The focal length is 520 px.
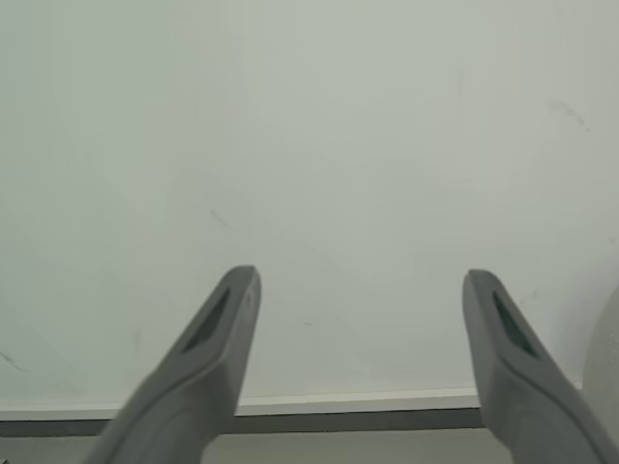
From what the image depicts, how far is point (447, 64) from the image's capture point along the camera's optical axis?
516 mm

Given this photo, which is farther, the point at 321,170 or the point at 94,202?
the point at 94,202

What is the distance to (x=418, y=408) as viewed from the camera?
2.339ft

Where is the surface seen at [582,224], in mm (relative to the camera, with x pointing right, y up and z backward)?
(301, 9, -547)

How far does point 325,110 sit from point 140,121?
0.23 m

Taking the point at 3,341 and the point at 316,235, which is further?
the point at 3,341

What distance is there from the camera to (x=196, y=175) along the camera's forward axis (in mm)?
653

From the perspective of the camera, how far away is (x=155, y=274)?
73.9cm

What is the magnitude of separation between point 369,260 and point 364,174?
0.366 feet

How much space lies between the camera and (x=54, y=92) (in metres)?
0.66

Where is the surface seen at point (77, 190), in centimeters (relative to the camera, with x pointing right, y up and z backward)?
(-29.6, 5.3, -71.0)

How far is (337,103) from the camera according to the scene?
566mm

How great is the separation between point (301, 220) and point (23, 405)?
2.134ft

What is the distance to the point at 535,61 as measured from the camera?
0.49 metres

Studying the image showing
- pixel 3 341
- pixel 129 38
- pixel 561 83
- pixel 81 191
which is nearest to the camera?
pixel 561 83

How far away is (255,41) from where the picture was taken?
562 mm

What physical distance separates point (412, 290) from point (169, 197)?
1.070 ft

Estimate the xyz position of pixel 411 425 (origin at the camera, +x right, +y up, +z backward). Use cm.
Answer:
(14.8, -28.2, -73.7)

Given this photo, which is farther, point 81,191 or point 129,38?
point 81,191

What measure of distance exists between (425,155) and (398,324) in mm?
232

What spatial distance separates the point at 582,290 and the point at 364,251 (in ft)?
0.87

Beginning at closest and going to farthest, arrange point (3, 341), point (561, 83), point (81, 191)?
point (561, 83) < point (81, 191) < point (3, 341)

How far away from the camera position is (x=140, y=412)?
3.13 inches
